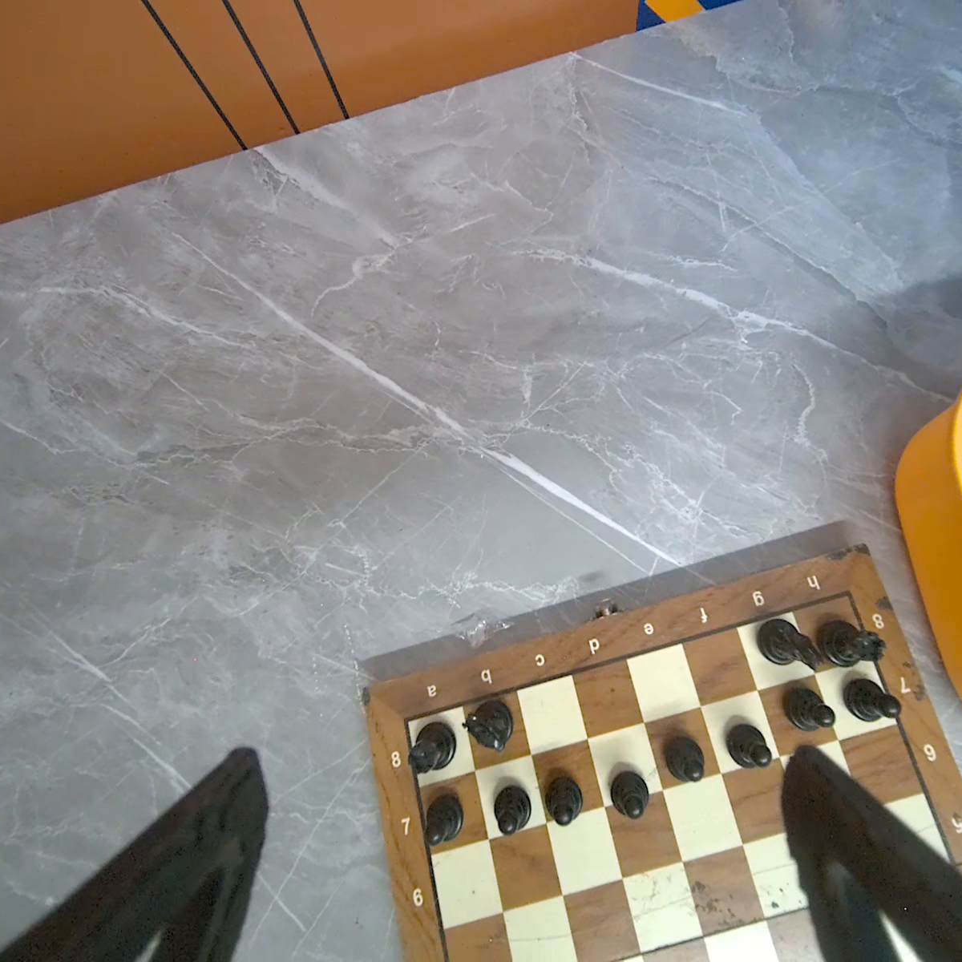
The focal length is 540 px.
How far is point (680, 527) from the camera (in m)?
0.270
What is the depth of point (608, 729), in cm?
23.6
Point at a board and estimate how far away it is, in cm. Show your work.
Pixel: (676, 883)
Edges: (391, 876), (940, 725)
Span in the image = √((940 - 391)² + (876 - 725)²) = 569 px
True span ≈ 23.9 cm
Distance = focal length · true span / span in the image = 540 · 23.9 / 569 = 22.7 cm
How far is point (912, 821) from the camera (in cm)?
21.9
